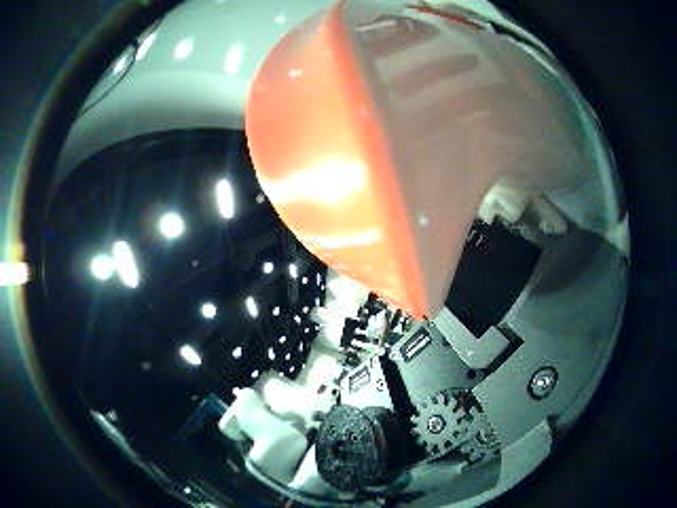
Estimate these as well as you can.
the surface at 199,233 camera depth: 2.5 metres
